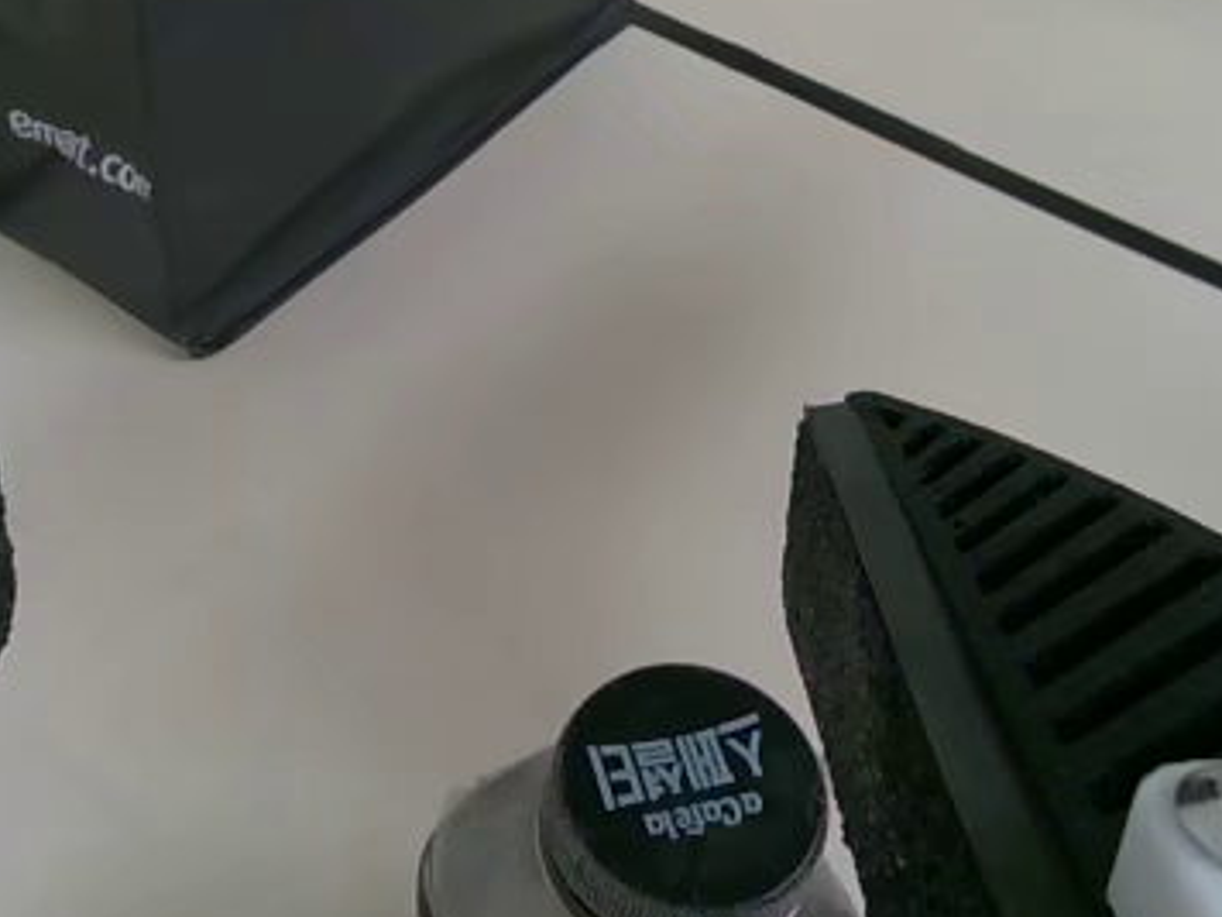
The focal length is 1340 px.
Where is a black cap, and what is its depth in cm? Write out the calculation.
Pixel: (681, 805)
Edge pixels: (560, 745), (802, 882)
Apparent size = sqrt((802 - 560)^2 + (882 - 745)^2) = 278 px
Actual size ≈ 3.7 cm
Depth = focal length * actual size / apparent size = 1340 * 3.7 / 278 = 17.8 cm
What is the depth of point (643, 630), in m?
0.40
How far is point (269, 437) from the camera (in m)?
0.44
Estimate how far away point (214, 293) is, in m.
0.46
